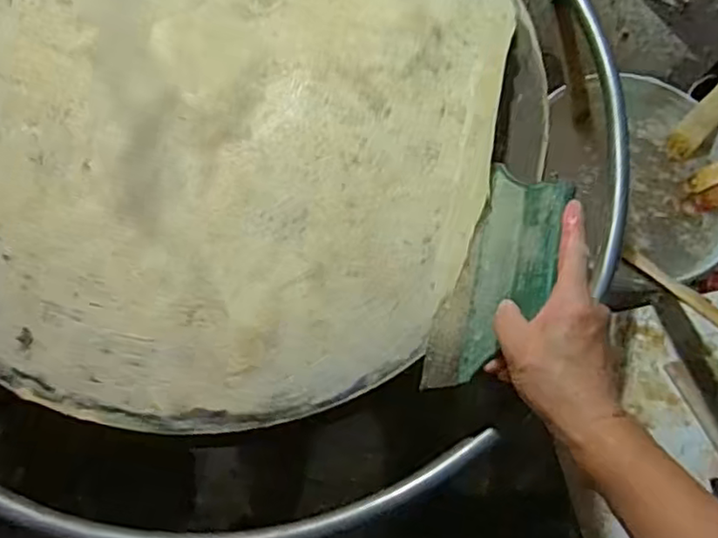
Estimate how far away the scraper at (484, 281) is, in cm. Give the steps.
Edges: (541, 182), (460, 384)
Physical size ≈ 17.1 cm
Apparent size = sqrt((541 - 460)^2 + (384 - 182)^2) = 218 px
Focal length ≈ 630 px
Depth = focal length * physical size / apparent size = 630 * 17.1 / 218 = 49.4 cm
